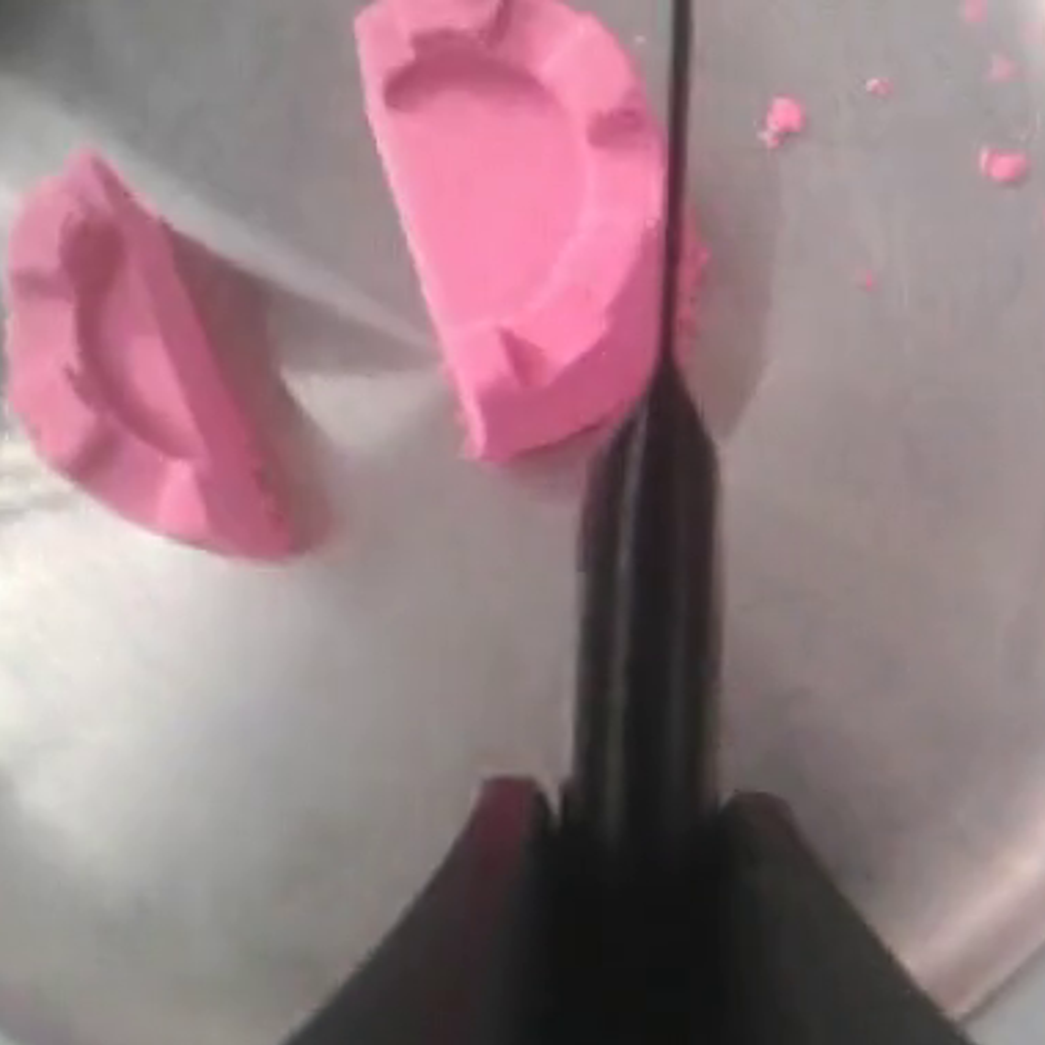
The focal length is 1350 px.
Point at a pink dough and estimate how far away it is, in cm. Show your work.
Position in the image: (136, 405)
Opposite edges: (11, 253), (273, 487)
Span in the image = √((273 - 11)² + (487 - 253)²) = 351 px
True span ≈ 5.9 cm
Distance = focal length · true span / span in the image = 1350 · 5.9 / 351 = 22.7 cm
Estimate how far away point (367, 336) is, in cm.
24.3
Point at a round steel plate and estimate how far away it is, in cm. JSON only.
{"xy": [125, 782], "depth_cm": 23.6}
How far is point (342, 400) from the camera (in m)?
0.243
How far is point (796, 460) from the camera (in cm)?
23.3
